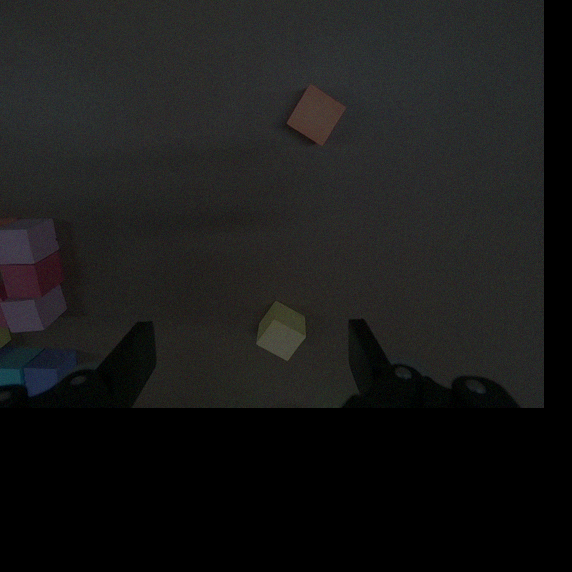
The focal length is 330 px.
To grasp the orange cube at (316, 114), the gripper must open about 0.06 m.
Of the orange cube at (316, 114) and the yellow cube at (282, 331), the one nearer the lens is the orange cube.
